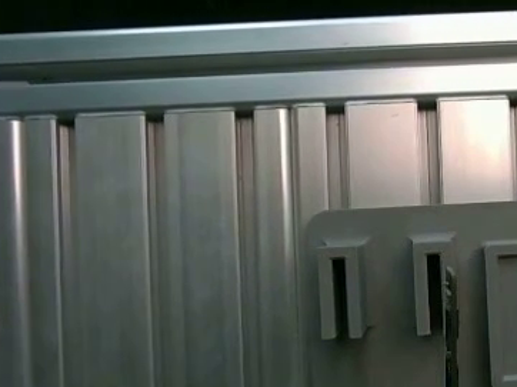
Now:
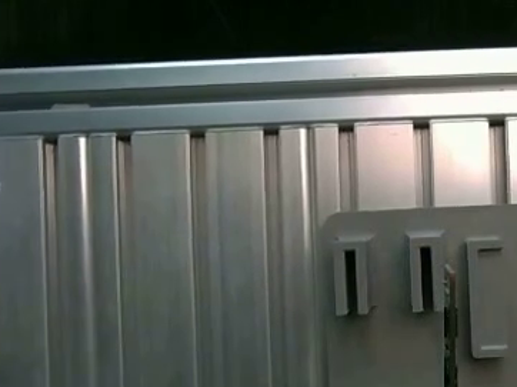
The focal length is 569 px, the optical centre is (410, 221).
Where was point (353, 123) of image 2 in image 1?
[344, 102]
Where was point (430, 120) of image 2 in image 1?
[438, 98]
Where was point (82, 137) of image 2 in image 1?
[15, 121]
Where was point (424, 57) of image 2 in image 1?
[431, 22]
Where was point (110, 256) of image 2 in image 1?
[49, 265]
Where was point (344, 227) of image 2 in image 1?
[333, 229]
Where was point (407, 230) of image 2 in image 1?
[410, 233]
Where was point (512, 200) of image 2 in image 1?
out of view
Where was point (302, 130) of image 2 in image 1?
[281, 111]
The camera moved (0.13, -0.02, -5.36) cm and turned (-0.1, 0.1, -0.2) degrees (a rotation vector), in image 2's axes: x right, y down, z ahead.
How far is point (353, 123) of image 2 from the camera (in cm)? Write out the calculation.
In image 1: (344, 102)
Lens distortion: small
With the camera's turn undone = (344, 102) rotated by (0.1, -0.1, 0.2) degrees = (343, 101)
Shift in y = 101 − 123 = -22 px
Pixels from centre = 101 − 221 = -120 px
Depth = (focal length × move down − pixels from centre × move ahead) ÷ shift = (569 × (-0.02) − (-120) × (-5.36)) ÷ (-22) = (-11.38 − 643.2) ÷ (-22) = -654.58 ÷ (-22) = 29.8 cm
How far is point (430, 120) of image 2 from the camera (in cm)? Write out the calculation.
In image 1: (438, 98)
Lens distortion: small
With the camera's turn undone = (438, 98) rotated by (0.1, -0.1, 0.2) degrees = (437, 97)
Shift in y = 97 − 120 = -23 px
Pixels from centre = 97 − 221 = -124 px
Depth = (focal length × move down − pixels from centre × move ahead) ÷ shift = (569 × (-0.02) − (-124) × (-5.36)) ÷ (-23) = (-11.38 − 664.64) ÷ (-23) = -676.02 ÷ (-23) = 29.4 cm
